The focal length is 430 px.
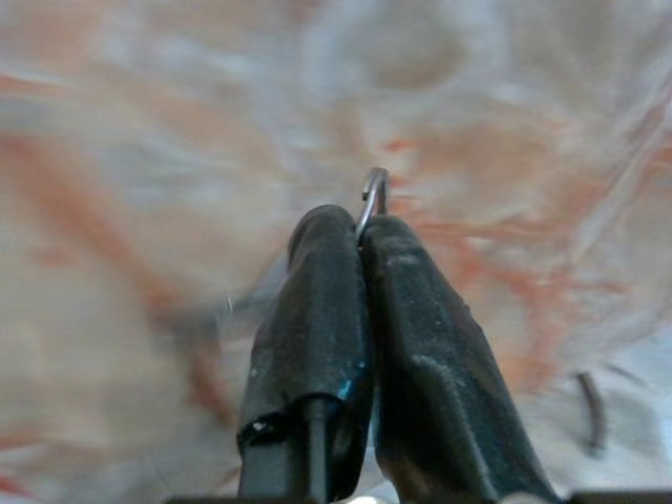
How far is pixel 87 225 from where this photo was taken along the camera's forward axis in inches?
7.19

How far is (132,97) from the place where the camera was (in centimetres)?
16.3

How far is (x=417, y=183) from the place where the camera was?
249 millimetres

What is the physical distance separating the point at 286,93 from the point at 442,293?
0.149m

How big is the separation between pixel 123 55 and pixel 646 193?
42.6 cm

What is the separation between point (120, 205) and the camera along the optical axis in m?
0.184

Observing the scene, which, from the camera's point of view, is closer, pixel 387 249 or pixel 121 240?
pixel 387 249

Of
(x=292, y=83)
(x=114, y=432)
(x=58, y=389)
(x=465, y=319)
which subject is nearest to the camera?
(x=465, y=319)

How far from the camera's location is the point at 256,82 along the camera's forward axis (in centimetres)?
18.0

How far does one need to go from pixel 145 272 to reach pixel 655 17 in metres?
0.336

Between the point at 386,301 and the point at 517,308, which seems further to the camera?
the point at 517,308

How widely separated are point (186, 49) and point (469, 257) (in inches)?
9.93

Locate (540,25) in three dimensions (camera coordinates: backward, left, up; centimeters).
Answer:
(-22.7, -11.1, 12.0)

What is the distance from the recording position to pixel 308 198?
222 mm

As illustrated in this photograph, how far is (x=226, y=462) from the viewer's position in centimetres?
32.3

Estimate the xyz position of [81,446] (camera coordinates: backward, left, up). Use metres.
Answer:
(-0.250, 0.151, -0.119)

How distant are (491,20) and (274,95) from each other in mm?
119

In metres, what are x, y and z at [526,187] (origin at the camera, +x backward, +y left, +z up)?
(-0.297, -0.136, 0.042)

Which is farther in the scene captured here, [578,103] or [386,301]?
[578,103]

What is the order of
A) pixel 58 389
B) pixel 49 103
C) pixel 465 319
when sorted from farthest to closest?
pixel 58 389, pixel 49 103, pixel 465 319

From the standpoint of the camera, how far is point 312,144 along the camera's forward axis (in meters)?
0.207

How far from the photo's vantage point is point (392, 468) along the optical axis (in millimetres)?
62

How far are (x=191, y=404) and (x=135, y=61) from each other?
20.5 cm
